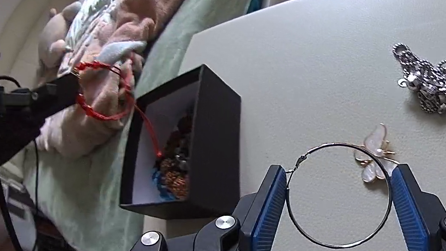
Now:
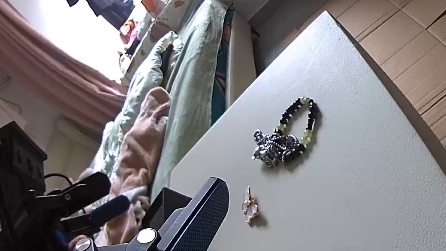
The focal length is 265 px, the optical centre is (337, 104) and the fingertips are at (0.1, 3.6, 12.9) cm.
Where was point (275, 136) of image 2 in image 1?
out of view
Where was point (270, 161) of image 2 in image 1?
[435, 104]
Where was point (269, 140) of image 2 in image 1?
[438, 73]
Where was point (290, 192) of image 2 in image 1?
out of view
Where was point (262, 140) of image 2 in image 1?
[415, 65]
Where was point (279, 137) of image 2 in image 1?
out of view
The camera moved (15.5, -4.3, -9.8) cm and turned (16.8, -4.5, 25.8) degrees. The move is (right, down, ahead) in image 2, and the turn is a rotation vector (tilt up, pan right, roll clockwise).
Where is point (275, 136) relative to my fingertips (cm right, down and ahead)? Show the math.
In image 1: out of view, so can't triangulate
Estimated depth ≈ 27.4 cm
Right of the camera ≈ -6.6 cm
Down from the camera ≈ 3.4 cm
From the fingertips = (right, down, depth) − fingertips = (-6.6, 3.4, 27.4) − (0.1, 3.6, 12.9) = (-6.7, -0.2, 14.5) cm
Would closing now pinch that exact spot? no
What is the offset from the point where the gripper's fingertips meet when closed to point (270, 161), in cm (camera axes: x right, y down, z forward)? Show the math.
In image 1: (435, 104)
Lens distortion: small
Corrected for the turn = (435, 104) rotated by (-16.8, 4.5, -25.8) degrees = (468, 132)
Disparity in x = 468 − 270 = 198 px
Pixels from centre = 468 − 337 = 131 px
Depth = (focal length × move right − pixels from centre × move ahead) ÷ disparity = (265 × 15.5 − 131 × (-9.8)) ÷ 198 = (4107.5 − (-1283.8)) ÷ 198 = 5391.3 ÷ 198 = 27.2 cm
Right of the camera ≈ -7.2 cm
Down from the camera ≈ 6.0 cm
From the fingertips = (right, down, depth) − fingertips = (-7.2, 6.0, 27.2) − (0.1, 3.6, 12.9) = (-7.3, 2.4, 14.3) cm
Would closing now pinch that exact spot? no
